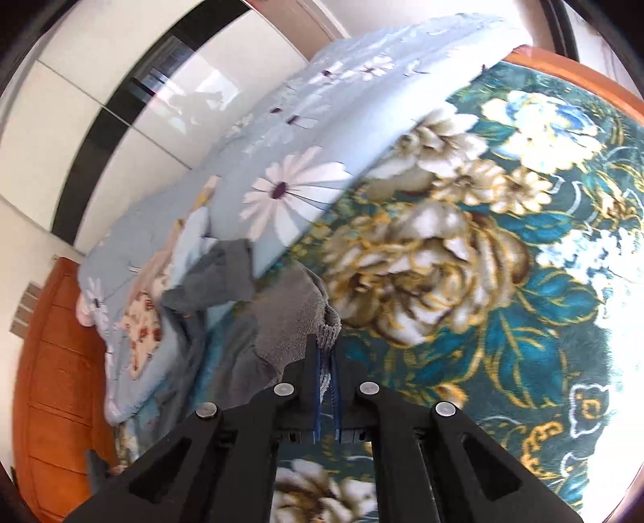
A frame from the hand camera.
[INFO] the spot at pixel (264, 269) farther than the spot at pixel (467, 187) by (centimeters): 15.0
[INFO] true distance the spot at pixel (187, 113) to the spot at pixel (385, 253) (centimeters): 156.4
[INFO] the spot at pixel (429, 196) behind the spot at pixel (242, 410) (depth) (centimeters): 20.7
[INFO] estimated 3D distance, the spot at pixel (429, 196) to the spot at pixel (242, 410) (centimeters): 29.9
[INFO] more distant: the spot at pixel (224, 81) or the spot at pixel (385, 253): spot at pixel (224, 81)
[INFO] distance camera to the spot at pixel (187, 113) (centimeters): 110.9
